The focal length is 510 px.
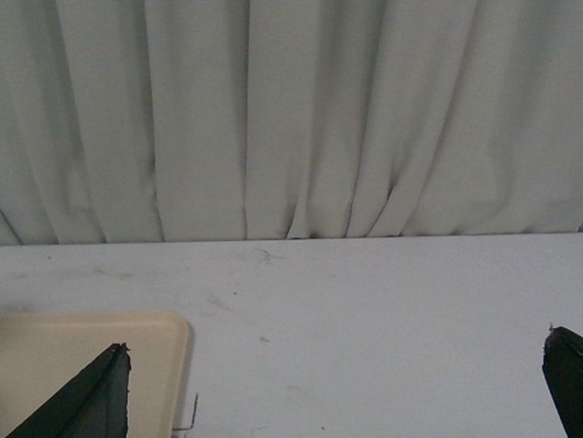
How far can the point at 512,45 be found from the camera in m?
0.50

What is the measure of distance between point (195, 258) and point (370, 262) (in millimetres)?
200

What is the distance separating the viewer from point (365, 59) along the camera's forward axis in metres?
0.50

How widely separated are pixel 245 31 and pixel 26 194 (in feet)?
0.98

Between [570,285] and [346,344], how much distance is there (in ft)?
0.89

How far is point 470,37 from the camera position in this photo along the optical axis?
48.9 cm

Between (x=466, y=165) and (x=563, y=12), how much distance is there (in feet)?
0.55

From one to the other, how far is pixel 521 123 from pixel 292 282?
29.3 centimetres

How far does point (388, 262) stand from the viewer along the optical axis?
0.58m

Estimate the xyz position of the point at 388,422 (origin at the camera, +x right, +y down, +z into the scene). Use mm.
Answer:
(75, 157, 390)

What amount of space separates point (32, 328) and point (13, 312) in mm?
37

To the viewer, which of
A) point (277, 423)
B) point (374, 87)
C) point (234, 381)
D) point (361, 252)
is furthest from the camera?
point (361, 252)

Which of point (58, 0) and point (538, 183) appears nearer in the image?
point (58, 0)

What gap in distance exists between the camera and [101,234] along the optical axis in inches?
23.33

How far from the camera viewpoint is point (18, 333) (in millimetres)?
466

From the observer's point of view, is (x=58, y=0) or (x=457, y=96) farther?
(x=457, y=96)

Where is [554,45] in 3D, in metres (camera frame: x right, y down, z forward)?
(0.252, -0.166, 0.496)

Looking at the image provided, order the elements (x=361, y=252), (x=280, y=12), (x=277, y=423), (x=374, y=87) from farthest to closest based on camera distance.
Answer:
(x=361, y=252), (x=374, y=87), (x=280, y=12), (x=277, y=423)

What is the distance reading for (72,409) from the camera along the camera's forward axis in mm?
76

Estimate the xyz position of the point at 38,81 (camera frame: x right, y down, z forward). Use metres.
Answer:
(-0.237, -0.129, 0.470)

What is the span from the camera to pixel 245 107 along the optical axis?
50.9 centimetres

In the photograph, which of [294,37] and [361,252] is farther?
[361,252]

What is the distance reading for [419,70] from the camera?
1.611 feet
